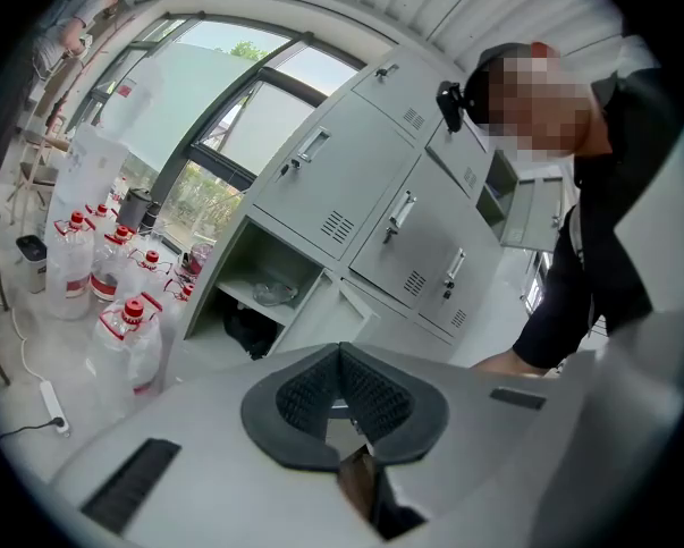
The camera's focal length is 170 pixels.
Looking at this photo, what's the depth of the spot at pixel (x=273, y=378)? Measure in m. 0.063 m
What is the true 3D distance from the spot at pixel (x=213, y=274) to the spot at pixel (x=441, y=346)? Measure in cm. 82.6 cm
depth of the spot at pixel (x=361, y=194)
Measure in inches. 16.7 in
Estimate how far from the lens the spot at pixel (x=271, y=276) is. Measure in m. 0.809 m
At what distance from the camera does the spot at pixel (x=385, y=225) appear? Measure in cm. 45.1 cm
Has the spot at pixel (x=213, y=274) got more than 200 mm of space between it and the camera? Yes
